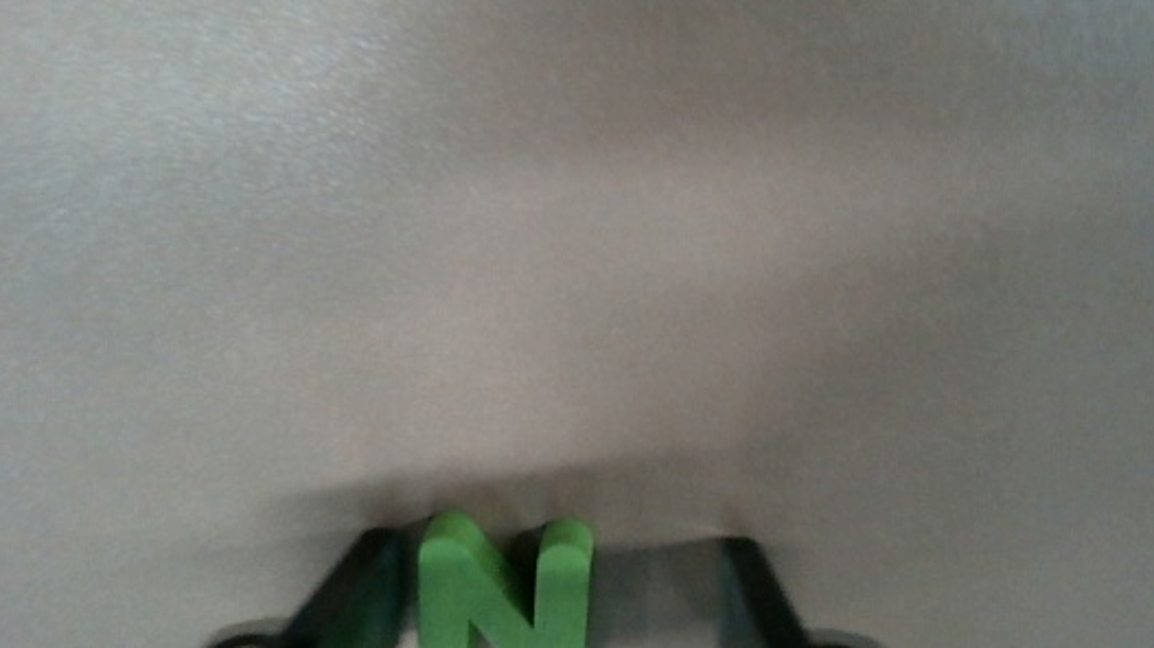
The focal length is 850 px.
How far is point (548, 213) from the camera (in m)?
0.14
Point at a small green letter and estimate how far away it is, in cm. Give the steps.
Location: (467, 592)
Endpoints: (418, 601), (584, 611)
Span in pixels = √((584 - 418)² + (611 - 601)²) = 166 px
Real span ≈ 2.9 cm
Depth = focal length · real span / span in pixels = 850 · 2.9 / 166 = 14.8 cm
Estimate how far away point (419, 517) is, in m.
0.15
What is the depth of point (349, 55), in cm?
13.0
